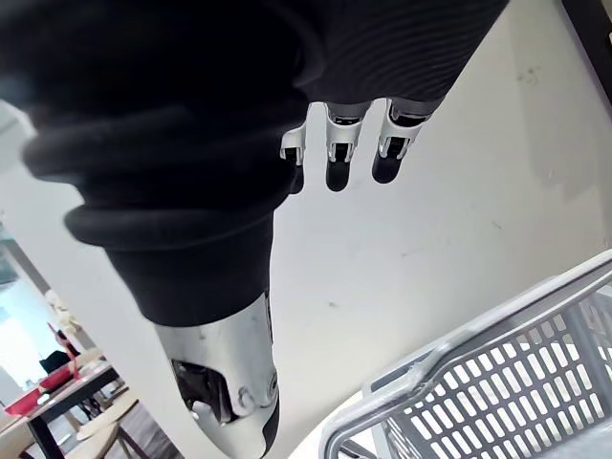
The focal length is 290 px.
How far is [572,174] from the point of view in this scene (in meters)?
0.639

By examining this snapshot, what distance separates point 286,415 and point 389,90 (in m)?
0.675

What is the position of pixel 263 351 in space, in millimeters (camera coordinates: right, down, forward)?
(-10, 33, 85)

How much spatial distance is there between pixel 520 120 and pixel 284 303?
645 millimetres

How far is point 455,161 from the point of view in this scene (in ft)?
2.046

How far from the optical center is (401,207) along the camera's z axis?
2.032 feet

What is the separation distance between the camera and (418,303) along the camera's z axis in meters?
0.628

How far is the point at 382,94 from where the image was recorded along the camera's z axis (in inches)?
2.87

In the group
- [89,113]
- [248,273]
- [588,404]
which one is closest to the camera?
[89,113]

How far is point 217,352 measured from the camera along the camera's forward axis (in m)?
0.077

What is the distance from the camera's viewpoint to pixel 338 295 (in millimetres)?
613

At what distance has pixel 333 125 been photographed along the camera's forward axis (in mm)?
159

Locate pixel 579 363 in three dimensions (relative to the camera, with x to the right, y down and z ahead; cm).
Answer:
(31.0, 13.6, 31.3)

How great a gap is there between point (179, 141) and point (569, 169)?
34.31 inches

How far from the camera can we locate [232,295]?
0.071 metres

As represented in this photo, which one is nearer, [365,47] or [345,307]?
[365,47]

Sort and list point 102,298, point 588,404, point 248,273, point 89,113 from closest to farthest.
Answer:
point 89,113
point 248,273
point 588,404
point 102,298

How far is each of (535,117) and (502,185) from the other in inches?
6.39

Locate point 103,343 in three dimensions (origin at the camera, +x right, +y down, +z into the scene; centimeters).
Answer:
(-38.5, 20.4, 57.2)

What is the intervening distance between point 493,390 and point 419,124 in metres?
0.334

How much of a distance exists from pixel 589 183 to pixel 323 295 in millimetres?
652

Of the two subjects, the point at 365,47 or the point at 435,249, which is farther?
the point at 435,249

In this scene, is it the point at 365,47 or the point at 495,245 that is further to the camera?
the point at 495,245
